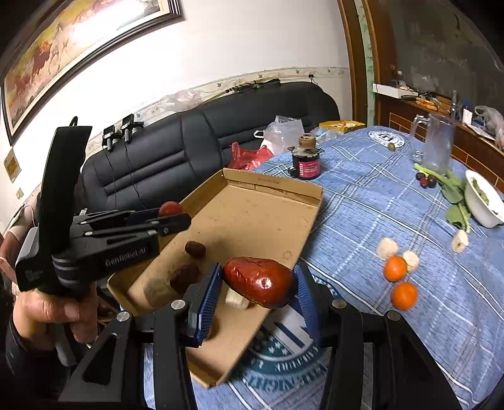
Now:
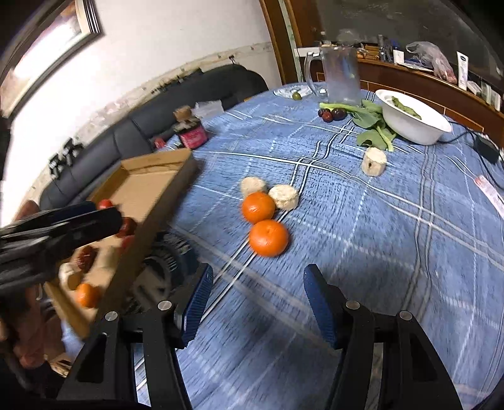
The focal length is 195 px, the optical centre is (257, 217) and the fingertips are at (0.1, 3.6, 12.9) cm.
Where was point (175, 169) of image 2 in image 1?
[294, 198]
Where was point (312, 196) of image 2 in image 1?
[424, 263]
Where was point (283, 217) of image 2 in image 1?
[407, 278]
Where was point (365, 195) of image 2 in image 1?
[456, 271]
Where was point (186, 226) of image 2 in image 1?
[326, 269]
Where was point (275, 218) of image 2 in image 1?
[404, 278]
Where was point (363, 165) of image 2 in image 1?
[453, 242]
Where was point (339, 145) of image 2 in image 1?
[439, 219]
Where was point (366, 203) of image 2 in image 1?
[456, 278]
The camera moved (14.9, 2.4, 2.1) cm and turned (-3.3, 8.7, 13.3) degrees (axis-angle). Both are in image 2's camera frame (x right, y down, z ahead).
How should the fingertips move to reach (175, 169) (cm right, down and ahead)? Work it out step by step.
Same point in image 1: (294, 198)
Lens distortion: too large to triangulate
Depth by eye ~ 31.4 cm
Right of the camera ~ -14.4 cm
Down from the camera ~ -8.4 cm
Offset = (right, down, depth) - fingertips = (-14.4, -8.4, 31.4) - (0.1, 3.6, 12.9) = (-14.5, -12.0, 18.5) cm
Between the fingers? no
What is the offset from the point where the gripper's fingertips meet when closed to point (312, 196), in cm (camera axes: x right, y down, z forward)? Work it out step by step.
Same point in image 1: (424, 263)
Lens distortion: too large to triangulate
Depth by eye ~ 20.6 cm
Right of the camera ~ 6.0 cm
Down from the camera ~ -2.3 cm
Offset = (right, down, depth) - fingertips = (6.0, -2.3, 20.6) - (0.1, 3.6, 12.9) = (5.9, -5.9, 7.7) cm
Between the fingers? no
